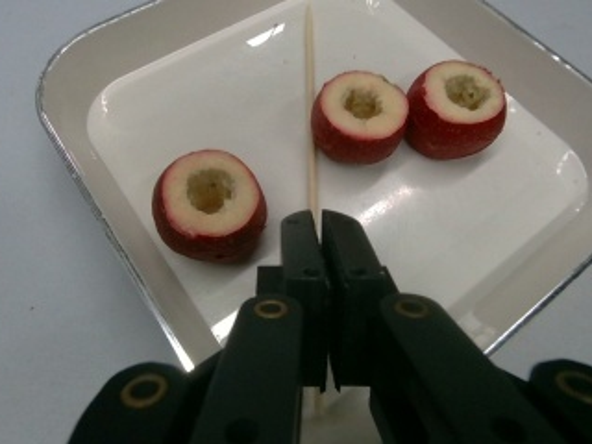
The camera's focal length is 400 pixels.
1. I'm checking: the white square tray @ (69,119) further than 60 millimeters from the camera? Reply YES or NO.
YES
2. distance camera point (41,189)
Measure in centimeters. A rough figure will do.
12 centimeters.
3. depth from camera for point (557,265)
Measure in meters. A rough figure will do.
Roughly 0.12 meters.
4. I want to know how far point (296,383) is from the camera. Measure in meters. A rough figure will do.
About 0.05 meters.
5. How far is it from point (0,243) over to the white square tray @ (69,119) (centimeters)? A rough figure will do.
My estimate is 4 centimeters.
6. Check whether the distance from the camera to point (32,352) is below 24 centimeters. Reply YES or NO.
YES
